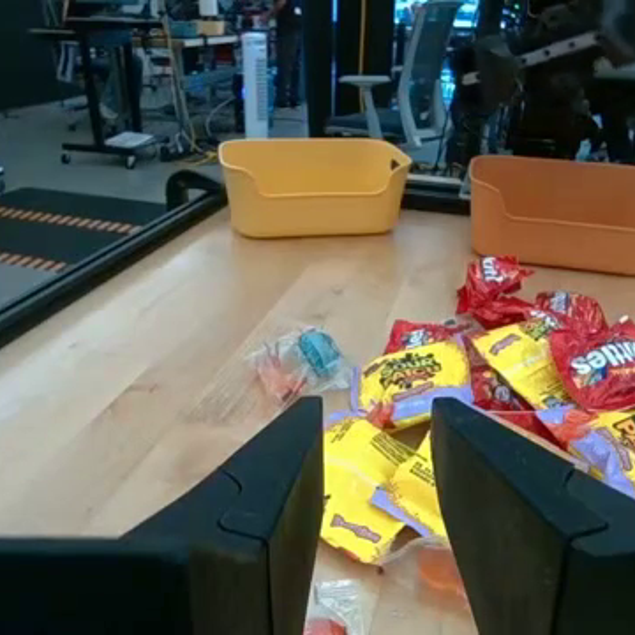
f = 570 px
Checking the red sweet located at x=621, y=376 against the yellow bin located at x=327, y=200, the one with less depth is the red sweet.
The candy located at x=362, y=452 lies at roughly 29.8 centimetres from the camera.
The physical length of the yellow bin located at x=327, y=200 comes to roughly 18.7 centimetres.
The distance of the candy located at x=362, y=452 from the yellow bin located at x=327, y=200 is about 35.5 centimetres.
